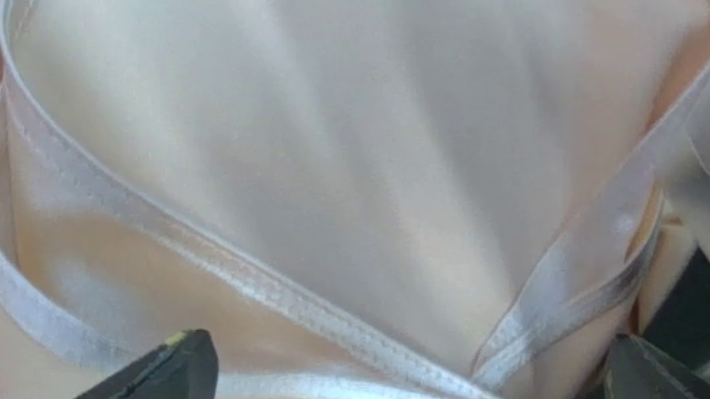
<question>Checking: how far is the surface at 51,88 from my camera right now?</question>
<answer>18.0 centimeters</answer>
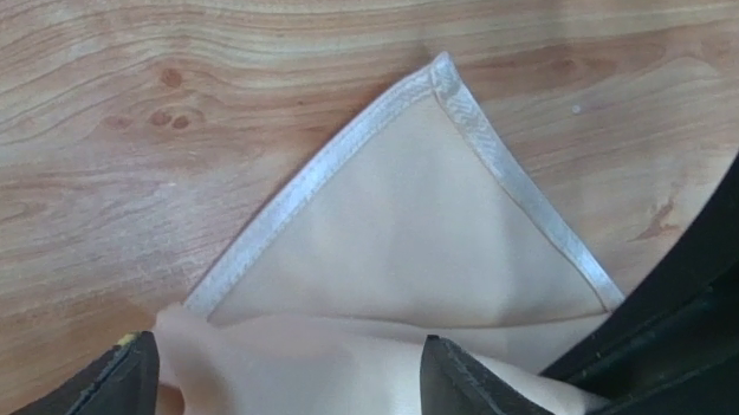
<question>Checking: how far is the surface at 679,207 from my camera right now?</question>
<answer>30.7 centimeters</answer>
